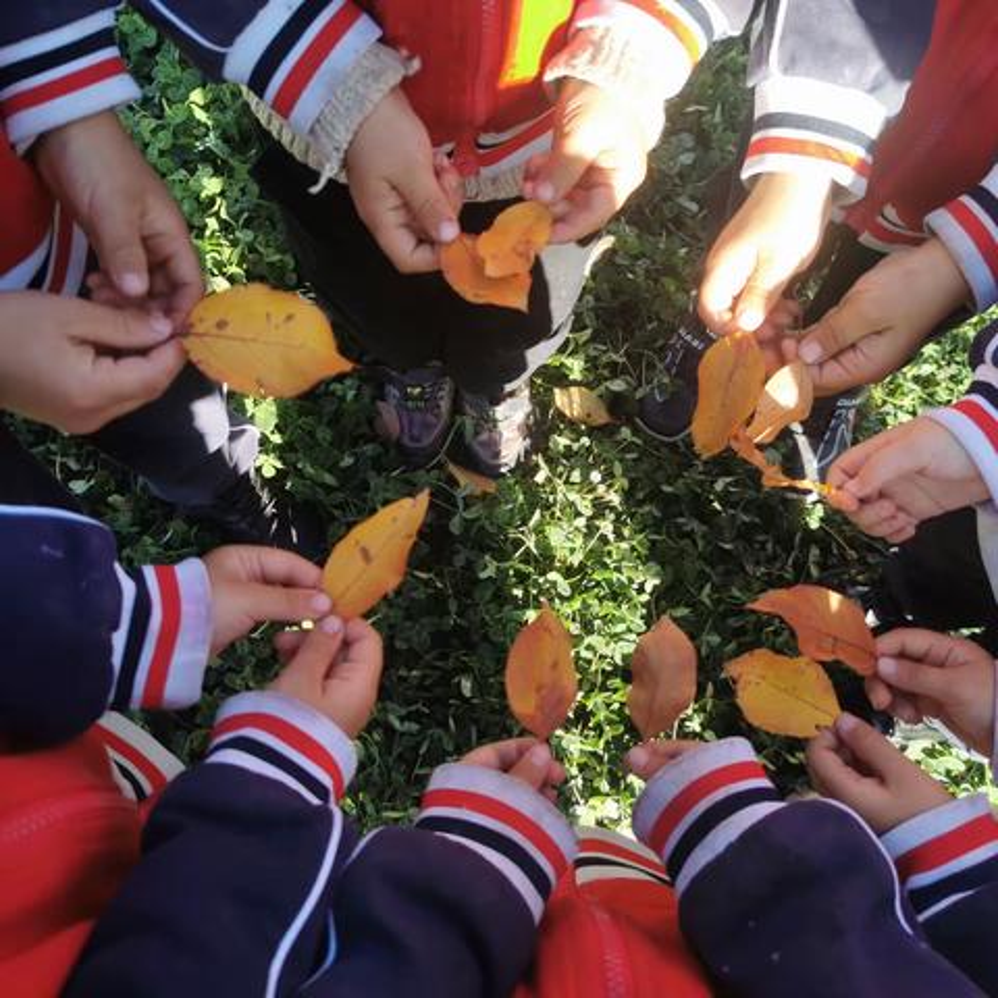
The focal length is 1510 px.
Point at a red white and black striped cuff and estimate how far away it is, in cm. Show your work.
Position in the image: (502, 826)
Edges: (433, 774), (564, 872)
Apparent size = √((564 − 433)² + (872 − 774)²) = 164 px
Physical size ≈ 8.8 cm
Depth = focal length × physical size ÷ apparent size = 1510 × 8.8 ÷ 164 = 81.0 cm
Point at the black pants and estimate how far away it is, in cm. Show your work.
Position in the image: (418, 300)
Edges: (260, 184), (556, 350)
Apparent size = √((556 − 260)² + (350 − 184)²) = 339 px
Physical size ≈ 23.2 cm
Depth = focal length × physical size ÷ apparent size = 1510 × 23.2 ÷ 339 = 103.3 cm
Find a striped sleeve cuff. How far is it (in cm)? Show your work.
Position in the image: (703, 805)
Edges: (655, 851), (755, 757)
Apparent size = √((755 − 655)² + (851 − 757)²) = 137 px
Physical size ≈ 7.6 cm
Depth = focal length × physical size ÷ apparent size = 1510 × 7.6 ÷ 137 = 83.8 cm
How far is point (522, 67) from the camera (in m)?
0.874
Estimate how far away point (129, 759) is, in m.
0.911
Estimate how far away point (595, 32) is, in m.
0.853
